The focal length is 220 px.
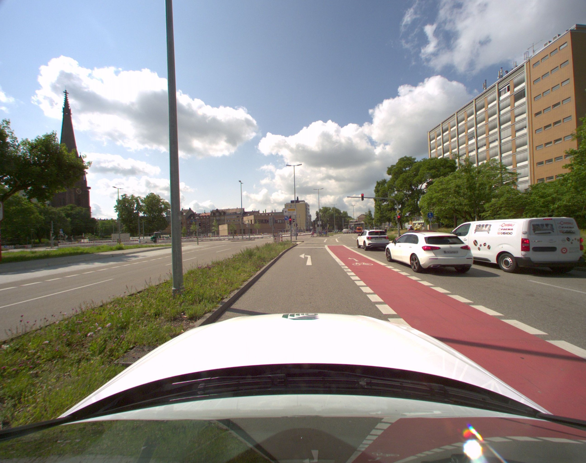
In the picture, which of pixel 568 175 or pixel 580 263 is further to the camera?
pixel 568 175

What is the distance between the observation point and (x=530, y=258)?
6.97 meters

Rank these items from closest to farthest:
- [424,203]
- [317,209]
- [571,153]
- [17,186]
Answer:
[571,153] < [17,186] < [424,203] < [317,209]

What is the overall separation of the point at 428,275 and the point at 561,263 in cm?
395

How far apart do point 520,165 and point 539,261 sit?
66.6 meters

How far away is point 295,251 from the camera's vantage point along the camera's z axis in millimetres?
16359

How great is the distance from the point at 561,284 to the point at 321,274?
6387 mm

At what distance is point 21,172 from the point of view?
16004mm

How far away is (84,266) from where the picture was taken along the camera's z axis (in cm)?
1257

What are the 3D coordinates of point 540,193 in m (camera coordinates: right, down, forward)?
(21.77, -3.24, 19.61)

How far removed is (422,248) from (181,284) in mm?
7468

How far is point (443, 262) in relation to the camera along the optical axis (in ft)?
23.8

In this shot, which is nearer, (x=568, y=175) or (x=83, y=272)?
(x=83, y=272)

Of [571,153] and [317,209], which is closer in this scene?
[571,153]

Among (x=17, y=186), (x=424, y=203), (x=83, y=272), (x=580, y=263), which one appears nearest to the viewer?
(x=580, y=263)

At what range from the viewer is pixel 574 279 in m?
6.34

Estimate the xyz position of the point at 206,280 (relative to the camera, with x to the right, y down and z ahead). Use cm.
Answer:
(-235, 128, 566)

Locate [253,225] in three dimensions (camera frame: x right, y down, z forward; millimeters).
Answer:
(-14798, -1434, 74588)

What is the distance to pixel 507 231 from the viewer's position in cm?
766

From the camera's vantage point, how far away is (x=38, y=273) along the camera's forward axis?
10.6 metres

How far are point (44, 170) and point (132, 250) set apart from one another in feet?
27.9

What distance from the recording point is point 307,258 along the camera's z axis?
12.1 meters

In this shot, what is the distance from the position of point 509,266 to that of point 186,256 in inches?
675
